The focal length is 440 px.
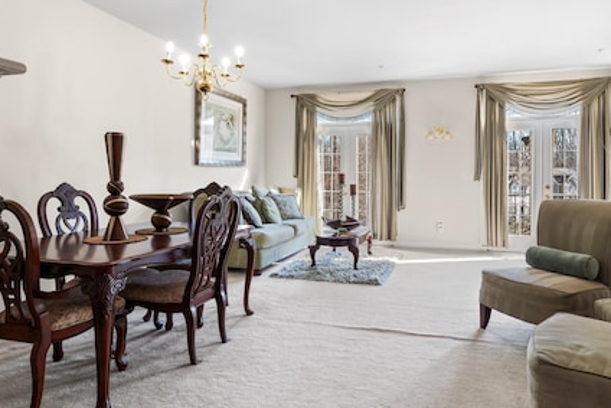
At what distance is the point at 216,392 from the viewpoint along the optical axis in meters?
2.22

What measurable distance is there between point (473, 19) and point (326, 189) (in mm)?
3714

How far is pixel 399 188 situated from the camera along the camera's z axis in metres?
6.50

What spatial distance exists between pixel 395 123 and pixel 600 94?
2.66 meters

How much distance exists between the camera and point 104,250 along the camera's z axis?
2371 millimetres

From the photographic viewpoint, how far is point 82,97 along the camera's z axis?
148 inches

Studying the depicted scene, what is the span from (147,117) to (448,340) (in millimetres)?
3500

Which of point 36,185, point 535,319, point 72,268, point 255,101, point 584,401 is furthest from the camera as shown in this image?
point 255,101

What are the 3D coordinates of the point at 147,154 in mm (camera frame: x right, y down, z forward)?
(-1586, -502, 4565)

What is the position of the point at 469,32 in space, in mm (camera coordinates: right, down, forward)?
(1630, -1709, 4282)

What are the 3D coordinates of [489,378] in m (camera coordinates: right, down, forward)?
(0.96, 0.90, 2.29)

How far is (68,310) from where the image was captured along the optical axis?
217 cm

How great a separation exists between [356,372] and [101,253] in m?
1.46

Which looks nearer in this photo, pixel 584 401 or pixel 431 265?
pixel 584 401

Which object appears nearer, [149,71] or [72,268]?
[72,268]

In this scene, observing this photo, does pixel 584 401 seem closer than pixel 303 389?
Yes

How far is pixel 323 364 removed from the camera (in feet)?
8.29

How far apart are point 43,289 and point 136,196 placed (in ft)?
4.27

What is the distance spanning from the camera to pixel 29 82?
3302 mm

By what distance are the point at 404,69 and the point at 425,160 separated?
54.5 inches

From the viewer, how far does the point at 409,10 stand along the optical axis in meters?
3.77

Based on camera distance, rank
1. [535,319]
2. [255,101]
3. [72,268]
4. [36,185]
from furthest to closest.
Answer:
[255,101] > [36,185] > [535,319] > [72,268]

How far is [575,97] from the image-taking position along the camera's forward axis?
18.2 feet
